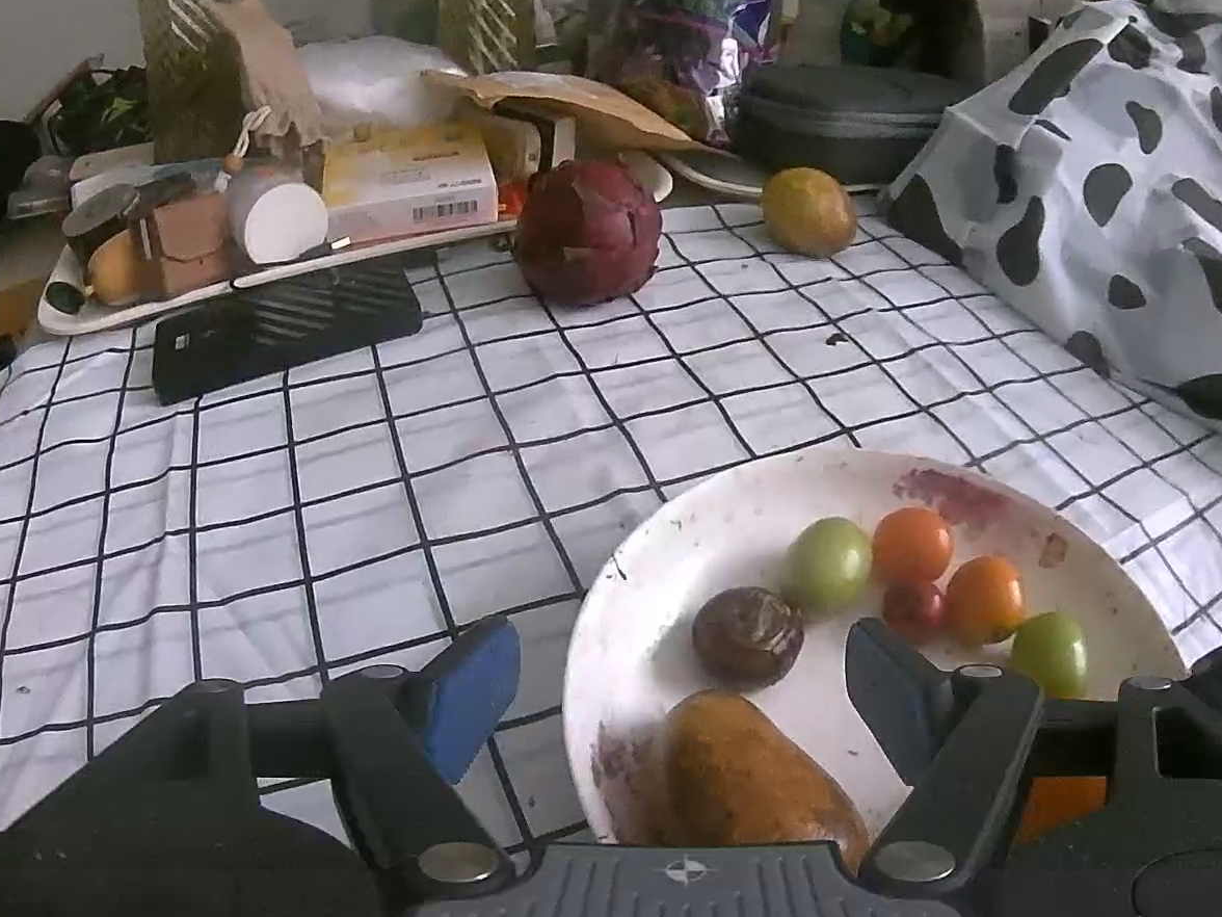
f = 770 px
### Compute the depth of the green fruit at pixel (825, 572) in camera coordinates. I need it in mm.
243mm, roughly.

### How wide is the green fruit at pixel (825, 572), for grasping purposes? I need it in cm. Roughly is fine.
I'd say 3cm.

